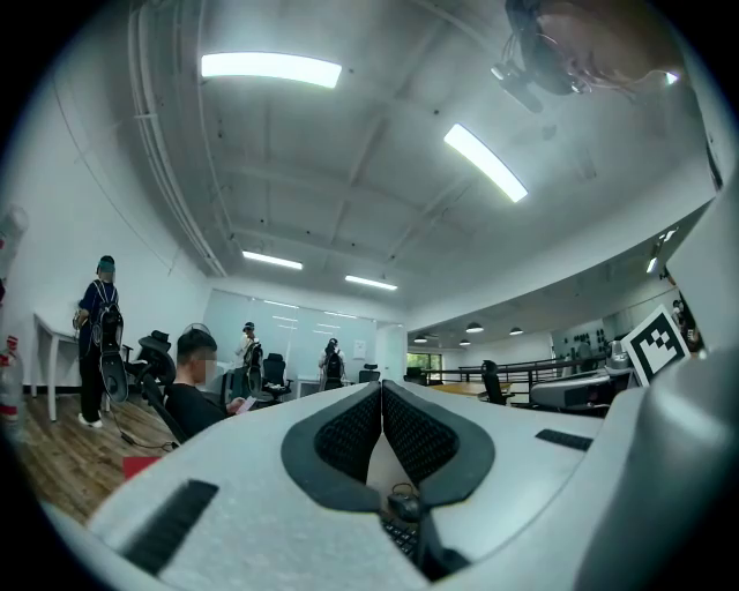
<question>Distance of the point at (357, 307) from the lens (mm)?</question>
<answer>It's 4816 mm away.</answer>
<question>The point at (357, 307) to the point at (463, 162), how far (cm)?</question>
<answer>The distance is about 403.1 cm.</answer>
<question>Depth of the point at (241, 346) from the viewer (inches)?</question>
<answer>Around 95.5 in.</answer>
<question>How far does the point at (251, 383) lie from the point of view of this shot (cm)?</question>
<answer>Maybe 226.8 cm.</answer>
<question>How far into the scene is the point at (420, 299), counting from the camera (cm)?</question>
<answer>It's roughly 491.6 cm from the lens.</answer>
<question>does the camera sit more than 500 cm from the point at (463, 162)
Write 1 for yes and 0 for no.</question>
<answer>0</answer>
